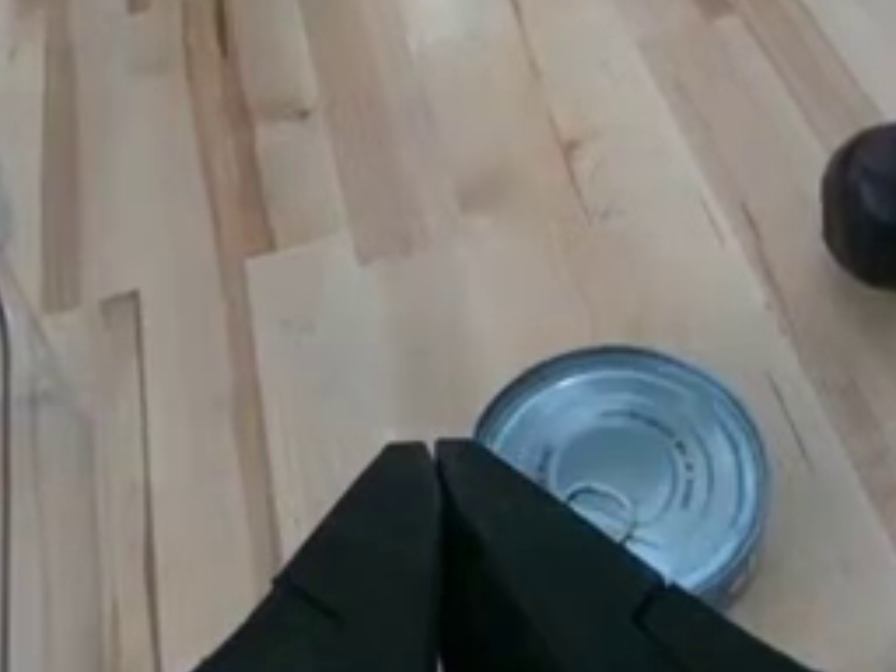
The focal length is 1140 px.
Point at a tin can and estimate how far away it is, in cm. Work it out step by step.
Position in the image: (621, 428)
Opposite edges: (537, 367), (761, 530)
Apparent size = √((761 − 537)² + (530 − 367)²) = 277 px
Actual size ≈ 8.0 cm
Depth = focal length × actual size / apparent size = 1140 × 8.0 / 277 = 32.9 cm
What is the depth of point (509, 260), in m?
0.42
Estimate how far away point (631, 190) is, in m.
0.43
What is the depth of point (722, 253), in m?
0.40
